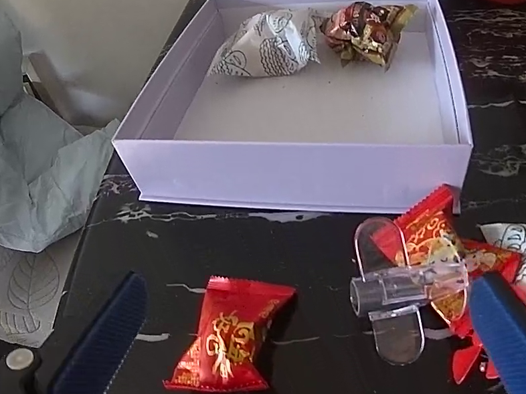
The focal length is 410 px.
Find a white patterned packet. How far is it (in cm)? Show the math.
Location: (266, 45)
Edge pixels: (260, 12), (265, 78)
Apparent span = sqrt((265 - 260)^2 + (78 - 12)^2) = 66 px
Physical span ≈ 5.8 cm
Depth = focal length * physical span / apparent span = 410 * 5.8 / 66 = 36.0 cm
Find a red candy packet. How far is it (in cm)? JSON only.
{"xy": [229, 340], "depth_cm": 18.1}
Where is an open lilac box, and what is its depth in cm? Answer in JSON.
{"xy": [296, 172], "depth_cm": 24.0}
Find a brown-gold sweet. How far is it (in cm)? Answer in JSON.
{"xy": [367, 32], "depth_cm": 32.5}
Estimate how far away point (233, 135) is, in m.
0.320
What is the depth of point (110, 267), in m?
0.248
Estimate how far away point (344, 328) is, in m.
0.207
